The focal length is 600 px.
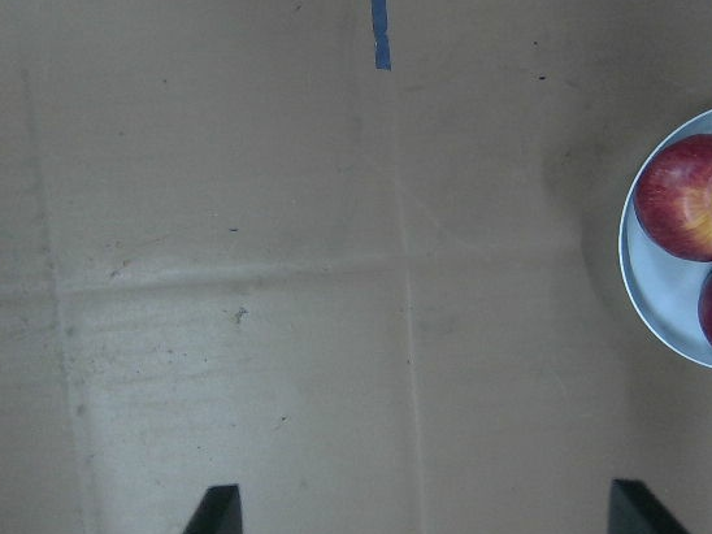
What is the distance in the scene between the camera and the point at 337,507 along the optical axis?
441 mm

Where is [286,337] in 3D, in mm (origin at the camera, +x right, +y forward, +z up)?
(-50, 434, -50)

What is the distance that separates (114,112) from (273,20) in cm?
12.7

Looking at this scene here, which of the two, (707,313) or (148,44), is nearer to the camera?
(707,313)

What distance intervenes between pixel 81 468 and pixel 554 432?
34.6 centimetres

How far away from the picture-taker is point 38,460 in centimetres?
44.9

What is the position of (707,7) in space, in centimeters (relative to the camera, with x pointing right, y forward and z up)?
(23.9, 40.5, 17.7)

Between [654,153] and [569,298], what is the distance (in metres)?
0.110

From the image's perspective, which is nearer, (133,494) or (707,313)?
(707,313)

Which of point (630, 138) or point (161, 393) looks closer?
point (630, 138)

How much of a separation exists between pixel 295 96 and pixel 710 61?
285 millimetres

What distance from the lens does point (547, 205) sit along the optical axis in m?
0.419

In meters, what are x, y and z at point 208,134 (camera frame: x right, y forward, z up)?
(-0.103, 0.427, 0.092)

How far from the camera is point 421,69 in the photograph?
0.417 meters

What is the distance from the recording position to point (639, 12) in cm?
40.7

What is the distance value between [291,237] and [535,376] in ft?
0.658

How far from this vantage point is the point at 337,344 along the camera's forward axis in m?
0.433

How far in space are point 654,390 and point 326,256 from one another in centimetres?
25.3

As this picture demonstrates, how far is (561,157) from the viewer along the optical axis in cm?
41.6

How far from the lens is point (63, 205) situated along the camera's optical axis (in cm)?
43.5

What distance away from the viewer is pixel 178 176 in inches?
16.93
